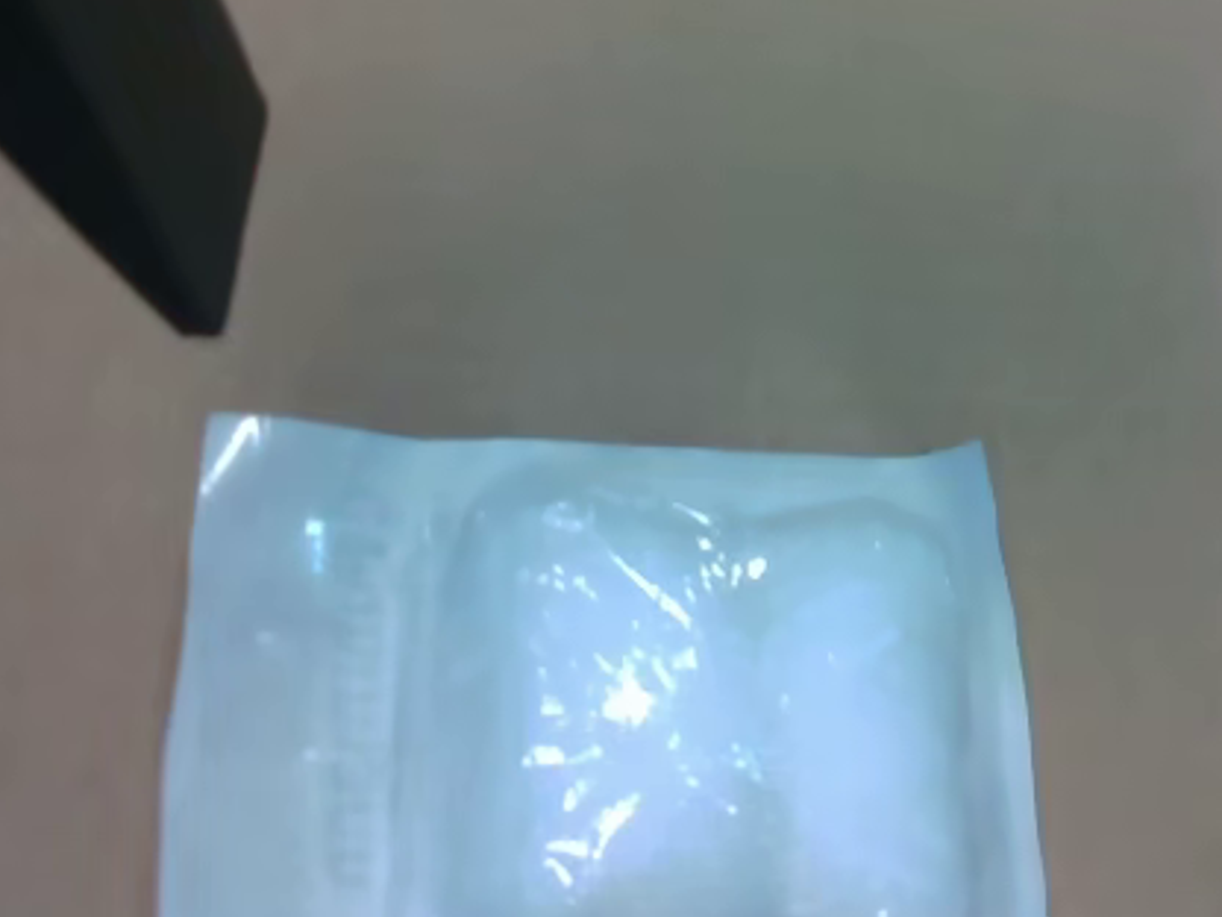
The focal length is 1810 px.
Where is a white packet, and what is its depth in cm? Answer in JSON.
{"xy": [553, 724], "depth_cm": 15.7}
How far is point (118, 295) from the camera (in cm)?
21.5
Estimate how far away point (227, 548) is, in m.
0.191
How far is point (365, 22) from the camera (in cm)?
24.0
